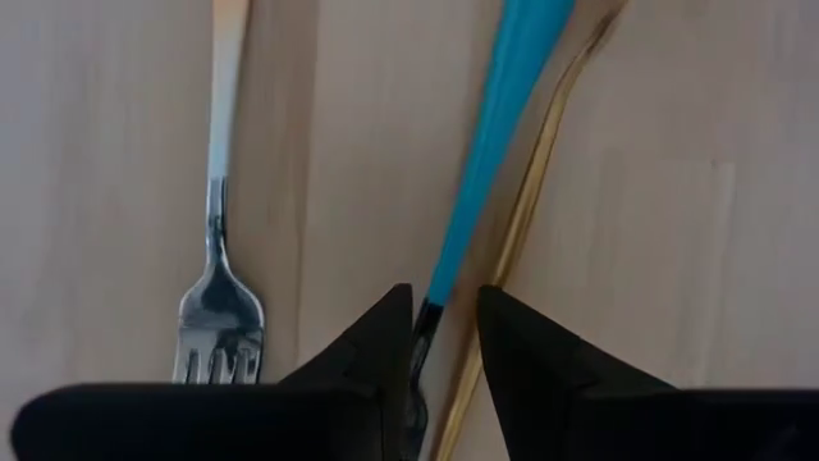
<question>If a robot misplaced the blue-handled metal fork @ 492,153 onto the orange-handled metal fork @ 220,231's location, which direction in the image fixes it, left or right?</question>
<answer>Right.</answer>
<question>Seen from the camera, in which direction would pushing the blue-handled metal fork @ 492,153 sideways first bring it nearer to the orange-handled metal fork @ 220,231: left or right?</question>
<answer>Left.</answer>
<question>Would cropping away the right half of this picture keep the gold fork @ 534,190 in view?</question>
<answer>No.</answer>
